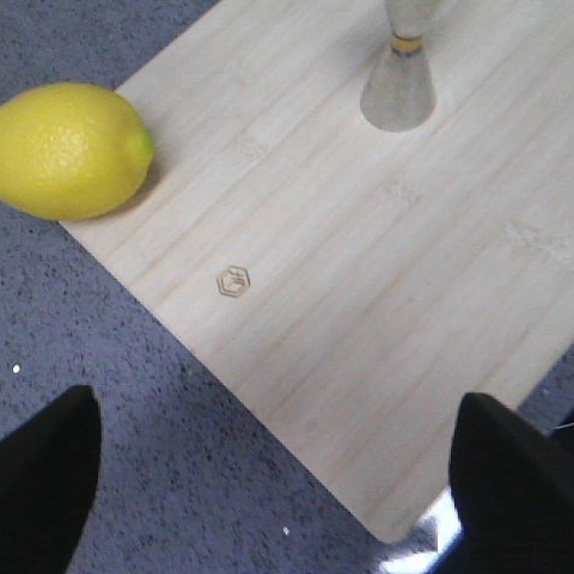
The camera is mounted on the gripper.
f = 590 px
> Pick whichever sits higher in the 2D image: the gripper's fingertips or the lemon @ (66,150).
In the 2D image, the lemon @ (66,150) appears higher than the gripper's fingertips.
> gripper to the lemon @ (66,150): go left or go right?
Left, no doubt.
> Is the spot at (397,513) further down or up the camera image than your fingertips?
In the camera image, the spot at (397,513) appears further down.
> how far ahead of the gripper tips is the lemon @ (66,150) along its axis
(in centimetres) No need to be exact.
Around 17 centimetres to go.
